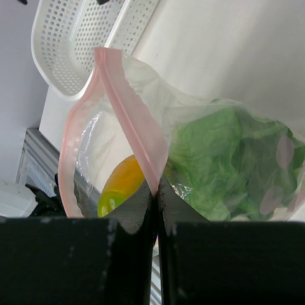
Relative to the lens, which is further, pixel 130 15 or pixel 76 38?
pixel 76 38

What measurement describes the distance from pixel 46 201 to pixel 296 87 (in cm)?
50.2

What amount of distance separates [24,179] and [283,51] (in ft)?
2.63

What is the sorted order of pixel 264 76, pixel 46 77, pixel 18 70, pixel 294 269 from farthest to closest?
pixel 18 70
pixel 46 77
pixel 264 76
pixel 294 269

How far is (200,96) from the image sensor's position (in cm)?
40.4

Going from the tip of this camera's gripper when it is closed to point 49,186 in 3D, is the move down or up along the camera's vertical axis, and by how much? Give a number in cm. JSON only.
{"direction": "down", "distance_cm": 8.3}

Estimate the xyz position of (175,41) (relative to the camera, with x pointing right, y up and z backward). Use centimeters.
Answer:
(4.1, 19.6, -42.5)

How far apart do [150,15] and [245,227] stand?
1.594 feet

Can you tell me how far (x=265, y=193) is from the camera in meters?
0.25

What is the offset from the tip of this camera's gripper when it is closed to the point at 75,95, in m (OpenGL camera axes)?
(-0.152, 0.126, -0.329)

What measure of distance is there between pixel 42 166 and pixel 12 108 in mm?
180

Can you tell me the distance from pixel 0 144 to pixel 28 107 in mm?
138

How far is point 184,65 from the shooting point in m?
0.42

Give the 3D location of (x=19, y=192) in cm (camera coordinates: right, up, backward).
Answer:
(-25.4, -7.5, -46.8)

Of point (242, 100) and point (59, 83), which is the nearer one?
point (242, 100)

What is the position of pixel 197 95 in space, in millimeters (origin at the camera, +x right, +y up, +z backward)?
(75, 97, -408)

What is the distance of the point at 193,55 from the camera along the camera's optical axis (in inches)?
16.05

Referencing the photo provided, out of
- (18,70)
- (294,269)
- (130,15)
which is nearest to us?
(294,269)

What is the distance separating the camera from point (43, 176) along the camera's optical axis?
727 millimetres

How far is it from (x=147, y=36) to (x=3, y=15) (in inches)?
13.40

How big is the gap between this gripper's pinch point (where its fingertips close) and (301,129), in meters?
0.27

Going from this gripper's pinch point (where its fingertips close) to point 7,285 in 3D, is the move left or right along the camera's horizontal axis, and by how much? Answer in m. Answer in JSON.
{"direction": "left", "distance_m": 0.018}

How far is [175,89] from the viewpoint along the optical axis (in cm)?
42.6

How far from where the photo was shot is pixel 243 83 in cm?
36.2

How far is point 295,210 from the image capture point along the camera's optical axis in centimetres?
32.1

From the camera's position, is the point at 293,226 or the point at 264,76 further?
the point at 264,76

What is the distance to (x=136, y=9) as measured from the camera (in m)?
0.41
